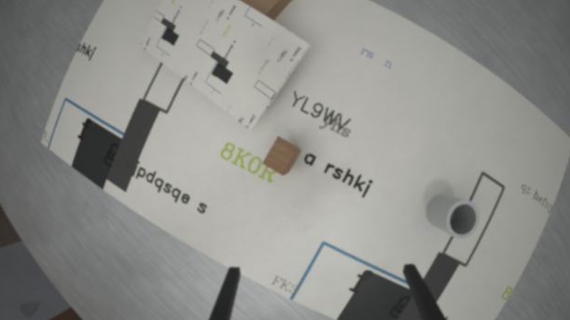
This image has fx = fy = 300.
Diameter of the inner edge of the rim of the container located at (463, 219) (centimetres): 2.5 cm
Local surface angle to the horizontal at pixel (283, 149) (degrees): 0°
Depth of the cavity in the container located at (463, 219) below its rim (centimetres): 4.0 cm
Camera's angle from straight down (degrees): 5°
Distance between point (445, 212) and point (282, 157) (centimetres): 13.8 cm
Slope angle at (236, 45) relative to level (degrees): 20°
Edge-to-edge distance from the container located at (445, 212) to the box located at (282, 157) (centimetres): 12.8 cm
